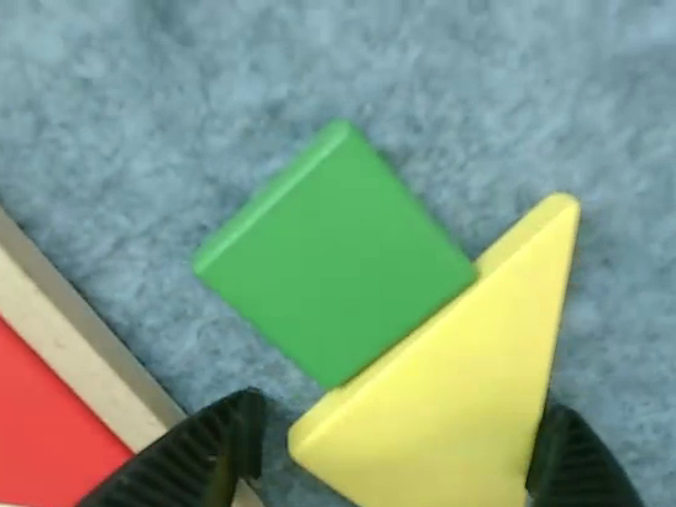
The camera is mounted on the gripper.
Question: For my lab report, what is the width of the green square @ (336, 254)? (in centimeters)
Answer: Maybe 3.5 cm.

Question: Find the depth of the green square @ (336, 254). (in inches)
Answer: It's roughly 3.6 in from the lens.

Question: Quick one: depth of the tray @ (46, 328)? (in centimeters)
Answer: Approximately 9.8 cm.

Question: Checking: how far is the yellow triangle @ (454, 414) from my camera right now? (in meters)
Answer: About 0.105 m from the camera.

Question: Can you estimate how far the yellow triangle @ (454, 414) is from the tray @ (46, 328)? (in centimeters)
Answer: Best guess: 7.6 cm.

